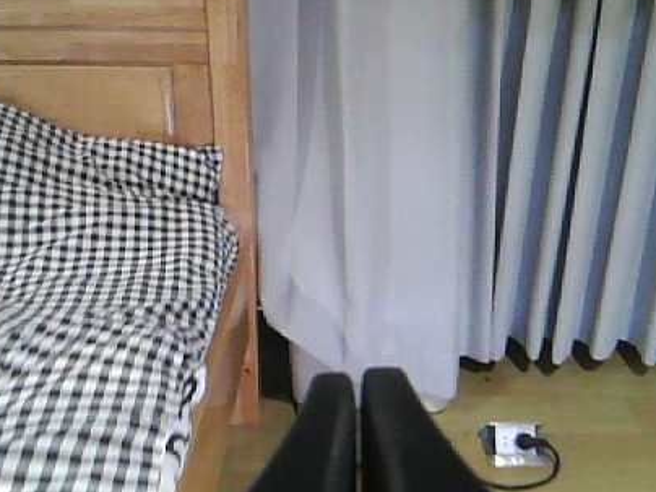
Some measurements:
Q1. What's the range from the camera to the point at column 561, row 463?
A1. ~1.55 m

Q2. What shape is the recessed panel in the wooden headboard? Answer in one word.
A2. Rectangular

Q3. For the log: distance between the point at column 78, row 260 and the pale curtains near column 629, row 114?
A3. ~1.11 m

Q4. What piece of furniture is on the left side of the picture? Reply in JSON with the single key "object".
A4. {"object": "bed"}

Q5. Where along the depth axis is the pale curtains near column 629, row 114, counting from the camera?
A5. ~1.61 m

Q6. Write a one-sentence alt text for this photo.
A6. A wooden bed with black and white checked bedding stands beside long pale curtains, with a power strip on the floor.

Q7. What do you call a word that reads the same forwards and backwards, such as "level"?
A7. A palindrome

